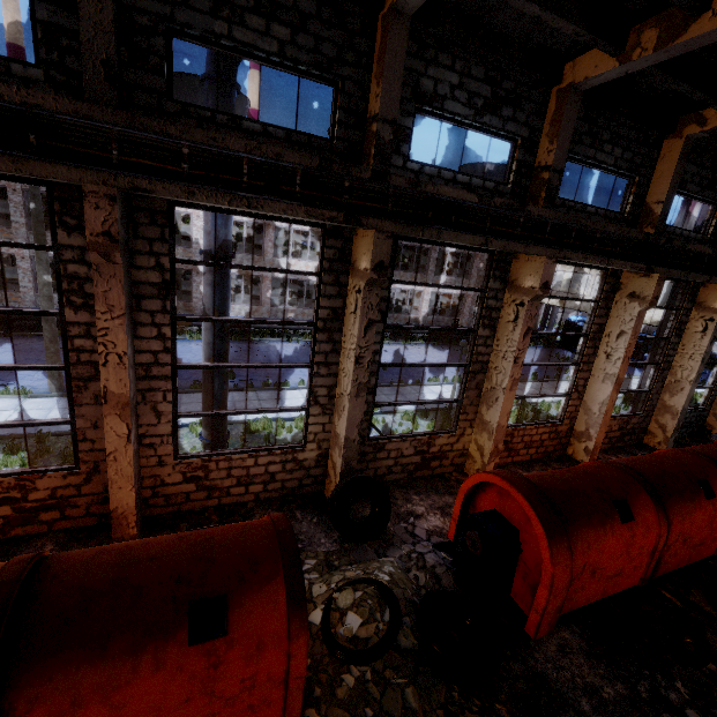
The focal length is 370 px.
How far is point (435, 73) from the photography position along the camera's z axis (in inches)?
294

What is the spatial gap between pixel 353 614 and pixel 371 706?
3.56ft

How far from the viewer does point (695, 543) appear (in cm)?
832

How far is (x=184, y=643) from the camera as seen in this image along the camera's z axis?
400 cm

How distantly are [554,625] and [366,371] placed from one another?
5.65m

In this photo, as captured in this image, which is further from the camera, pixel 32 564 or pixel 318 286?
pixel 318 286

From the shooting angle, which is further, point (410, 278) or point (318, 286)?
point (410, 278)

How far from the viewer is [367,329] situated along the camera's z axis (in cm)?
771

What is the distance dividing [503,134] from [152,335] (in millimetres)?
8780

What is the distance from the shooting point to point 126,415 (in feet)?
21.0

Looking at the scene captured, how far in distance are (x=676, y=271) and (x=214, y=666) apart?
46.4 ft

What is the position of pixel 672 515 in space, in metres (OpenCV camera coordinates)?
(6.52, 3.26, 7.69)

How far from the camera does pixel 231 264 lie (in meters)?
7.09

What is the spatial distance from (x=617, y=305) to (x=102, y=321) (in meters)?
13.5

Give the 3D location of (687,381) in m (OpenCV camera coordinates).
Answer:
(12.09, 0.85, 13.64)

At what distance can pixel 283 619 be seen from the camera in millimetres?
4427

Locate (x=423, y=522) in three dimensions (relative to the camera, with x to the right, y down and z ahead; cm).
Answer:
(156, 397, 894)

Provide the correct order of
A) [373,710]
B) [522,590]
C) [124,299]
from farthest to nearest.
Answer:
[522,590] → [124,299] → [373,710]

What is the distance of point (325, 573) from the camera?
711 centimetres

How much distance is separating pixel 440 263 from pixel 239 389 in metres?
28.6

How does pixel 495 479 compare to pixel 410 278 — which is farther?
pixel 410 278

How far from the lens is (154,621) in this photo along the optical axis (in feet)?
13.1

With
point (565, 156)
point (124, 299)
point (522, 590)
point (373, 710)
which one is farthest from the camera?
point (565, 156)
